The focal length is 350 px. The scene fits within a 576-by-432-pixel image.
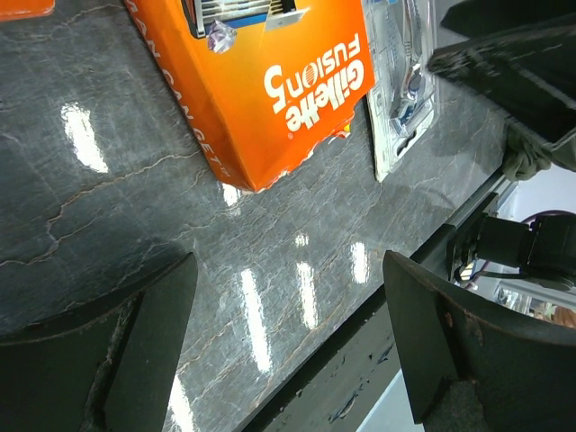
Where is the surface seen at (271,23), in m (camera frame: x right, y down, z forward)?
(-0.008, -0.073, 0.131)

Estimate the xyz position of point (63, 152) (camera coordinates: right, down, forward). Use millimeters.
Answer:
(-71, -20, 108)

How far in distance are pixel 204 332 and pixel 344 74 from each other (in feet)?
0.463

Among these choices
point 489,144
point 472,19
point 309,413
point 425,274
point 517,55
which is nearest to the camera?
point 425,274

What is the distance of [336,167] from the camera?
0.220 m

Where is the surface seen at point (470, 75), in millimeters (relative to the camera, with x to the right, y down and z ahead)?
(94, -76, 186)

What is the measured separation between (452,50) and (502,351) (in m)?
0.168

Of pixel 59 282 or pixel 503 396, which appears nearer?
pixel 503 396

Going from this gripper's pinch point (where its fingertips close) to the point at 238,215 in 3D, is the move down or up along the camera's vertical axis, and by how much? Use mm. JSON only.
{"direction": "up", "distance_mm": 20}

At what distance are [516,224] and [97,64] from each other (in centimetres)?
50.9

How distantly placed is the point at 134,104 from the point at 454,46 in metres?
0.161

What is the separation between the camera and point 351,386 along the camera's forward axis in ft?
1.002

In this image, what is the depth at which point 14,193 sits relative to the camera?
101 mm

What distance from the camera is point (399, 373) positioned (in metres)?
0.394

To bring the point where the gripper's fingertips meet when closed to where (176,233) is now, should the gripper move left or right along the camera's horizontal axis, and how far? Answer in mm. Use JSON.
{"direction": "left", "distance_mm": 46}

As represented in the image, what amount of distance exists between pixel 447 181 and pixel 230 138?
0.323m

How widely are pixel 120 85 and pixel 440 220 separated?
1.191 ft

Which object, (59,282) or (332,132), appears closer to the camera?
(59,282)

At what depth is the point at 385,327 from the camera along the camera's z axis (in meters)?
0.339

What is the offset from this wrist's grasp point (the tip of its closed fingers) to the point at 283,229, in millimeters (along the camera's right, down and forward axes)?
(-4, -12, 46)

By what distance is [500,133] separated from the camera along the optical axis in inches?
20.61

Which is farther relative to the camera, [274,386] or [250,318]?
[274,386]

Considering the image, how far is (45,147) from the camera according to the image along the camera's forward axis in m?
0.105

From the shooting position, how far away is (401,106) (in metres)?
0.268

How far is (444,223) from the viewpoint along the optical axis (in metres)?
0.429

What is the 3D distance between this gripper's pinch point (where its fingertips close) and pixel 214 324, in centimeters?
5.5

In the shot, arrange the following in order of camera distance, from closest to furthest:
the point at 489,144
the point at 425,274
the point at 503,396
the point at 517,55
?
1. the point at 503,396
2. the point at 425,274
3. the point at 517,55
4. the point at 489,144
